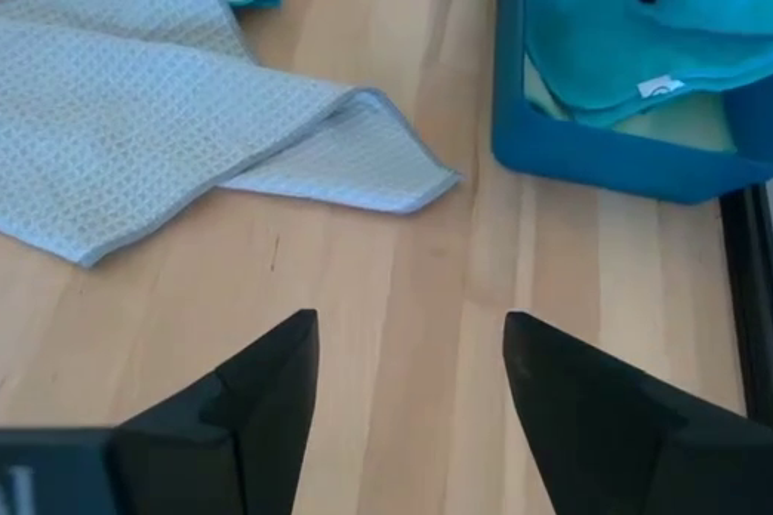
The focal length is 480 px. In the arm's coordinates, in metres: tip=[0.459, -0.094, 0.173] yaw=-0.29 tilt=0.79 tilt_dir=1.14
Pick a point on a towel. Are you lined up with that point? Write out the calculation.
Towel: at (85, 108)
Going straight down, the gripper lands at: (334, 427)
Gap right in the picture ≈ -0.168 m
Gap up in the picture ≈ 0.190 m
Picture right, in the arm's axes = (cos(yaw), sin(yaw)) = (cos(-0.29), sin(-0.29)) = (0.958, -0.286)
Picture up, in the arm's axes = (-sin(yaw), cos(yaw)) = (0.286, 0.958)
Move = gap right * picture right + gap up * picture up = -0.168 * (0.958, -0.286) + 0.190 * (0.286, 0.958) = (-0.107, 0.230) m
Target = tip + move = (0.459, -0.094) + (-0.107, 0.230) = (0.352, 0.136) m
Length of the move = sqrt((-0.107)^2 + 0.230^2) = 0.254 m
Lined up (within 0.02 m)? 0.254 >= 0.02, so no
